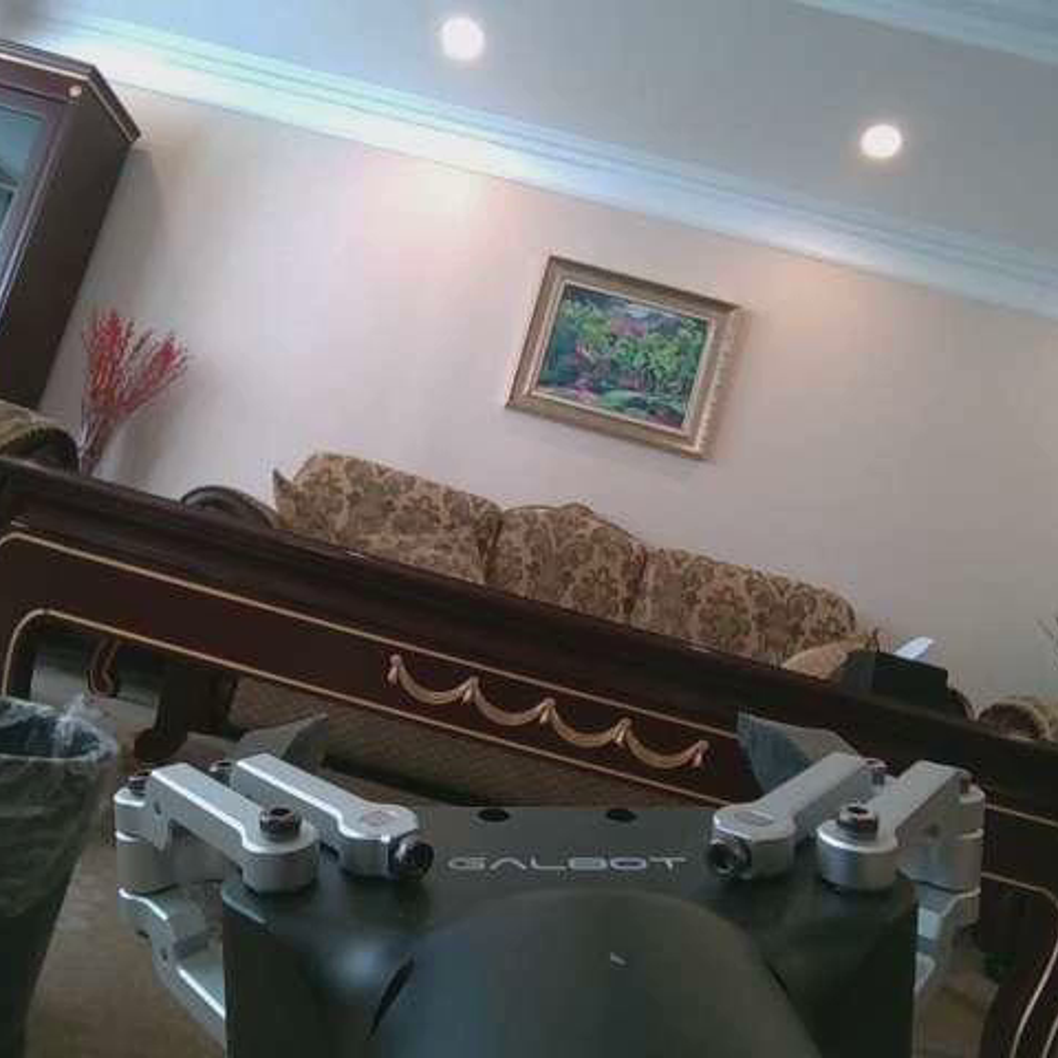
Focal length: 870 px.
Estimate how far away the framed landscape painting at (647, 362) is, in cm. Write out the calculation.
Real size: about 76.9 cm
Edge pixels: (529, 330), (718, 382)
Size in the image = sqrt((718 - 529)^2 + (382 - 330)^2) = 196 px
Distance = focal length * real size / size in the image = 870 * 76.9 / 196 = 341.3 cm
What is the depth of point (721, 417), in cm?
336.0
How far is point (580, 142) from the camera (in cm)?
347.6
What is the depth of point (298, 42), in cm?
336.6
